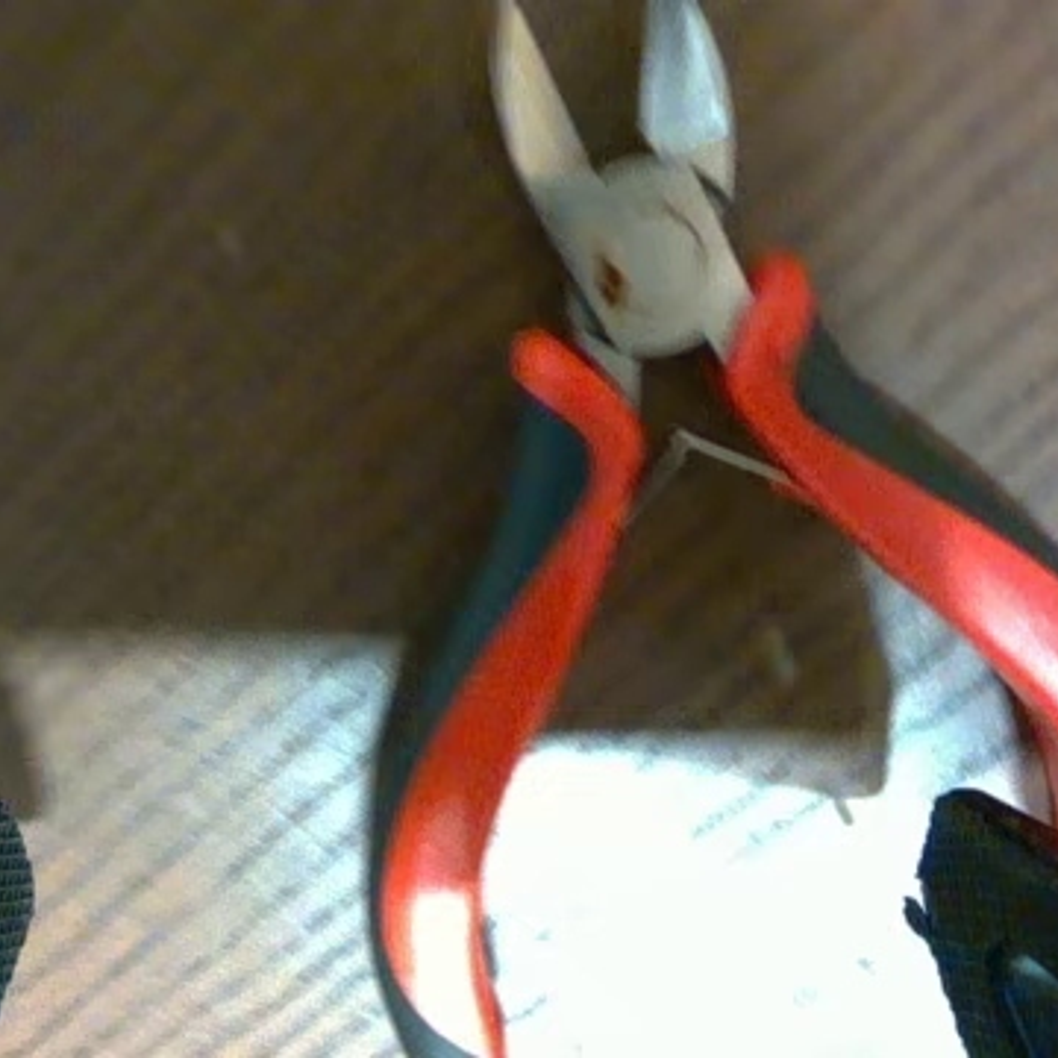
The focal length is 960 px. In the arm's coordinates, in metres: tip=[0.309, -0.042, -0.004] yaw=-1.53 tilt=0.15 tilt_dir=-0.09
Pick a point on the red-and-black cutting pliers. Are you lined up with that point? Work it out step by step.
Red-and-black cutting pliers: pixel (671, 298)
Spot straight below the gripper: (453, 874)
Error right in the image ≈ 0.018 m
Error up in the image ≈ 0.056 m
Image right, in the arm's axes = (cos(yaw), sin(yaw)) = (cos(-1.53), sin(-1.53)) = (0.041, -0.999)
Image up, in the arm's axes = (-sin(yaw), cos(yaw)) = (0.999, 0.041)
Move = error right × image right + error up × image up = 0.018 × (0.041, -0.999) + 0.056 × (0.999, 0.041) = (0.057, -0.016) m
New position = tip + move = (0.309, -0.042) + (0.057, -0.016) = (0.366, -0.058) m
Distance to move = √(0.057² + (-0.016)²) = 0.059 m
Lined up (within 0.02 m)? 0.059 ≥ 0.02, so no
